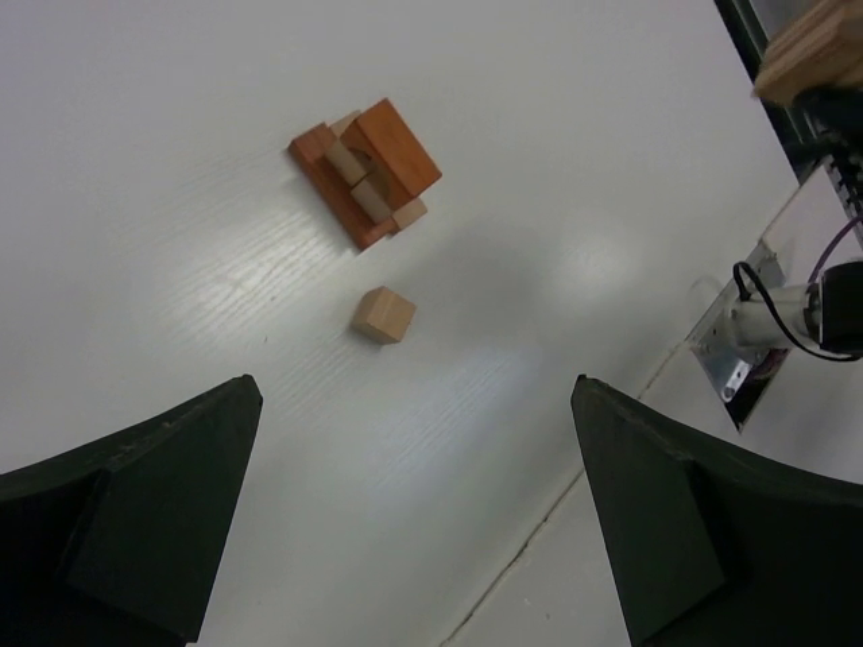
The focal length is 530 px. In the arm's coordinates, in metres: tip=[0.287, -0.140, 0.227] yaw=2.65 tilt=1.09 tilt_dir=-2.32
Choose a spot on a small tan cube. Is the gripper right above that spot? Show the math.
Small tan cube: pixel (384, 313)
Spot straight below the gripper: (272, 402)
Gap right in the image: about 0.068 m
Gap up in the image: about 0.060 m
Image right, in the arm's axes = (cos(yaw), sin(yaw)) = (cos(2.65), sin(2.65)) = (-0.882, 0.472)
Image up, in the arm's axes = (-sin(yaw), cos(yaw)) = (-0.472, -0.882)
Move = gap right * image right + gap up * image up = 0.068 * (-0.882, 0.472) + 0.060 * (-0.472, -0.882) = (-0.088, -0.021) m
Goal = tip + move = (0.287, -0.140) + (-0.088, -0.021) = (0.199, -0.161) m
Distance to move = sqrt((-0.088)^2 + (-0.021)^2) = 0.090 m
Lined up (within 0.02 m)? 0.090 >= 0.02, so no
